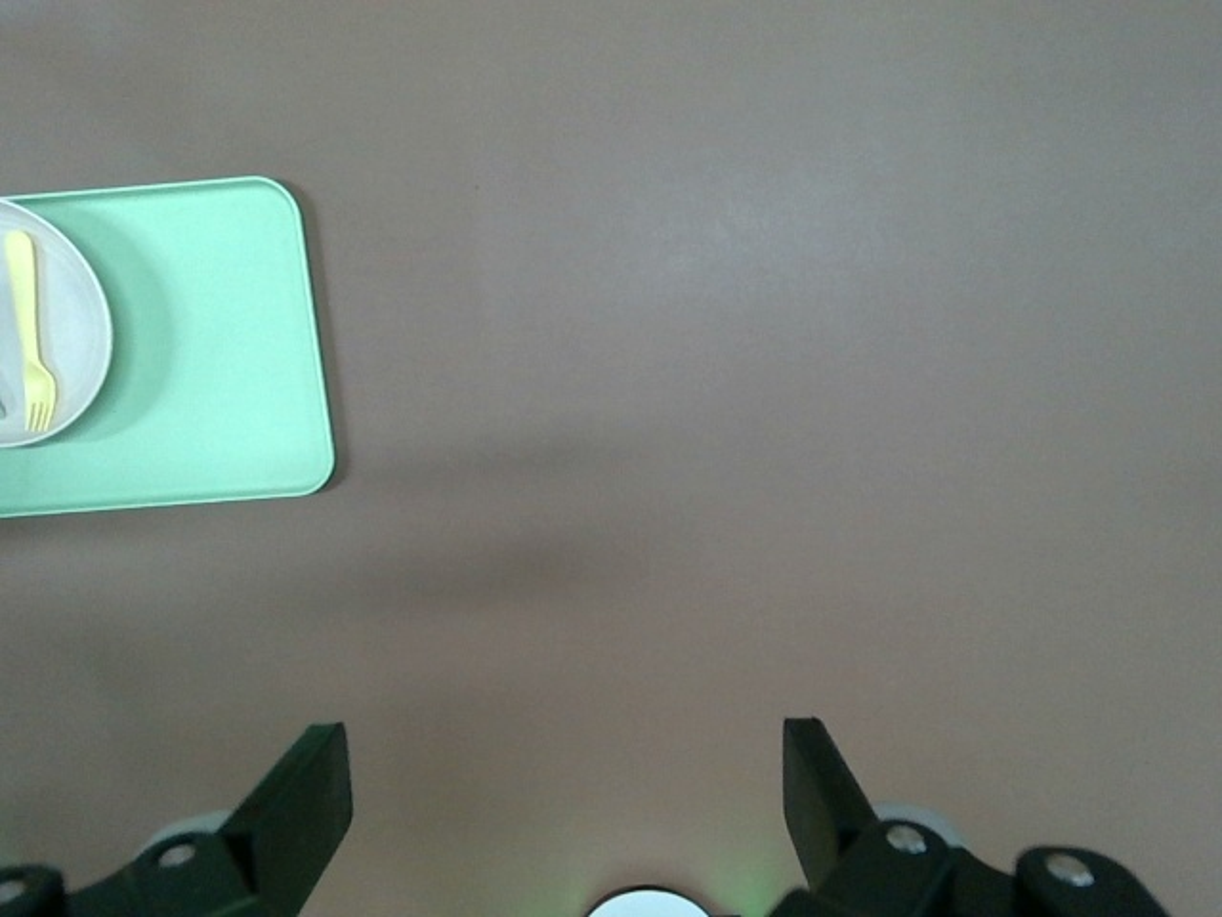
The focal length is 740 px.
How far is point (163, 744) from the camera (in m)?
0.694
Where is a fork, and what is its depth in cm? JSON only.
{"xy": [29, 325], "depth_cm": 61.7}
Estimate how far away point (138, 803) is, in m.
0.705
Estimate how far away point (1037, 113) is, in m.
0.584
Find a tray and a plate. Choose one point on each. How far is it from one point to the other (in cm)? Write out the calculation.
Tray: pixel (210, 344), depth ≈ 62.3 cm
Plate: pixel (65, 344), depth ≈ 62.1 cm
Difference in the image plane ≈ 12.4 cm
Depth difference = 62.3 - 62.1 = 0.2 cm
Straight-line distance = sqrt(difference in the image plane^2 + depth difference^2) = sqrt(12.4^2 + 0.2^2) = 12.4 cm
